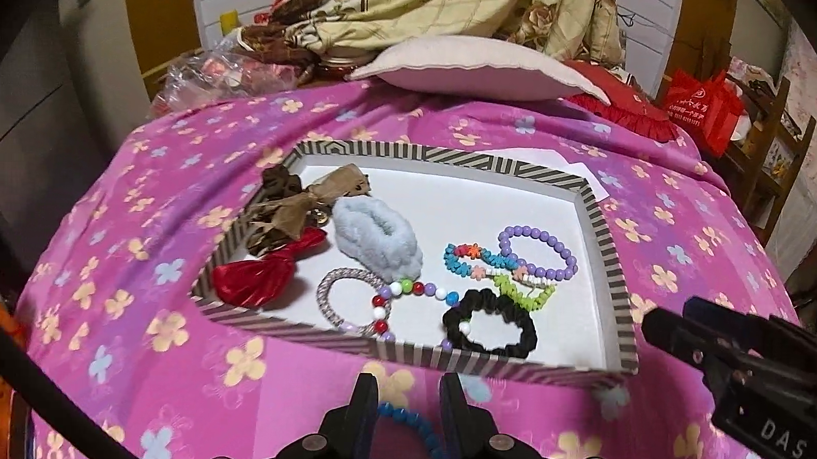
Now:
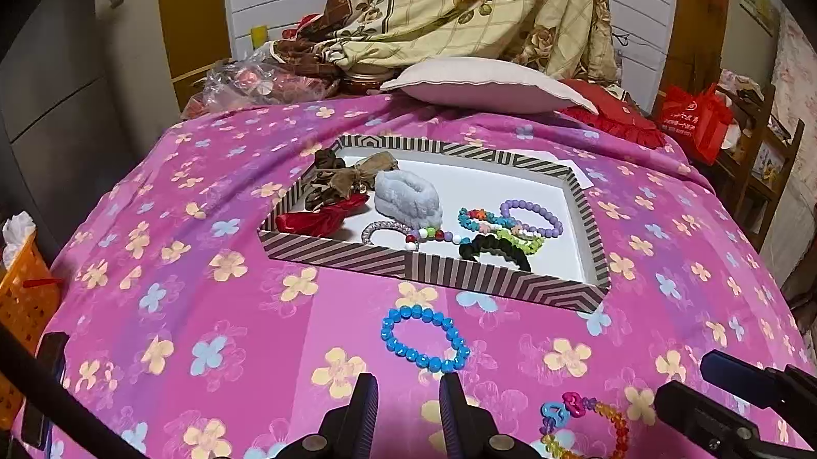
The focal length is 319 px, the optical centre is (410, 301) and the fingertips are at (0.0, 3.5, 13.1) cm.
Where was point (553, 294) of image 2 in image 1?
[564, 379]
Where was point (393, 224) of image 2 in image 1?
[358, 273]
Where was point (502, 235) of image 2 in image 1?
[500, 284]
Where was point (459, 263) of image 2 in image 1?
[441, 354]
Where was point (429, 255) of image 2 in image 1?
[399, 343]
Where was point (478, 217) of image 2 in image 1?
[470, 254]
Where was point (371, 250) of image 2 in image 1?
[324, 332]
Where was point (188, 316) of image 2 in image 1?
[134, 396]
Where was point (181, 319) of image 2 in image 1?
[126, 400]
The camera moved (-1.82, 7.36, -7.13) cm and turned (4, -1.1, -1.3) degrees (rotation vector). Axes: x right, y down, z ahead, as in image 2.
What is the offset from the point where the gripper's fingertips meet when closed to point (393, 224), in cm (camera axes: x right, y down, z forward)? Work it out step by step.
Match in image 1: (358, 273)
Lens distortion: small
Corrected for the turn = (358, 273) rotated by (-4, 1.1, 1.3) degrees = (365, 294)
Shift in y = 294 - 224 = 70 px
Pixels from centre = 294 - 301 = -7 px
Depth = (focal length * move down - pixels from centre * move ahead) / shift = (319 * 7.36 - (-7) * (-7.13)) / 70 = (2347.84 - 49.91) / 70 = 2297.93 / 70 = 32.8 cm
Right of the camera ≈ -1.8 cm
Down from the camera ≈ -8.2 cm
Offset = (right, down, depth) - fingertips = (-1.8, -8.2, 32.8) - (0.0, 3.5, 13.1) = (-1.8, -11.7, 19.7) cm
Between the fingers? no
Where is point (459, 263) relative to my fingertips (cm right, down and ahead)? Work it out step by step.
Match in image 1: (441, 354)
Lens distortion: small
Corrected for the turn = (441, 354) rotated by (-4, 1.1, 1.3) degrees = (446, 378)
Shift in y = 378 - 263 = 115 px
Pixels from centre = 378 - 301 = 77 px
Depth = (focal length * move down - pixels from centre * move ahead) / shift = (319 * 7.36 - 77 * (-7.13)) / 115 = (2347.84 - (-549.01)) / 115 = 2896.85 / 115 = 25.2 cm
Right of the camera = (x - centre x) * depth / focal length = (459 - 410) * 25.2 / 319 = 3.9 cm
Down from the camera = (y - centre y) * depth / focal length = (263 - 301) * 25.2 / 319 = -3.0 cm
Offset = (right, down, depth) - fingertips = (3.9, -3.0, 25.2) - (0.0, 3.5, 13.1) = (3.9, -6.5, 12.1) cm
Between the fingers? no
